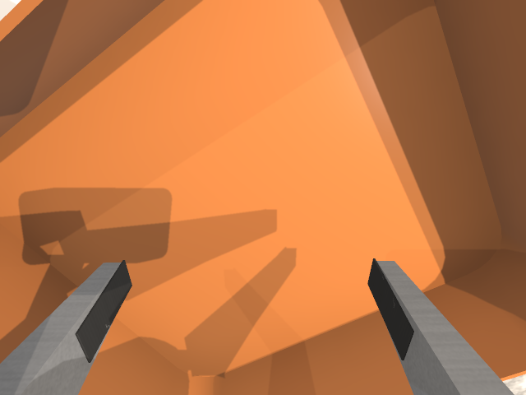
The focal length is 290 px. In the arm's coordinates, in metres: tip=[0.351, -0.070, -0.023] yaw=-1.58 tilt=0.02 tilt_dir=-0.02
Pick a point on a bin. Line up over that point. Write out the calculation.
Bin: at (264, 183)
Spot straight below the gripper: (253, 203)
Offset right in the picture: about 0.006 m
Offset up in the picture: about 0.012 m
Picture right, in the arm's axes = (cos(yaw), sin(yaw)) = (cos(-1.58), sin(-1.58)) = (-0.009, -1.000)
Picture up, in the arm's axes = (-sin(yaw), cos(yaw)) = (1.000, -0.009)
Move = offset right * picture right + offset up * picture up = 0.006 * (-0.009, -1.000) + 0.012 * (1.000, -0.009) = (0.012, -0.006) m
Goal = tip + move = (0.351, -0.070) + (0.012, -0.006) = (0.363, -0.076) m
Length of the move = sqrt(0.012^2 + (-0.006)^2) = 0.013 m
Lined up to begin with (within 0.02 m)? 0.013 < 0.02, so yes
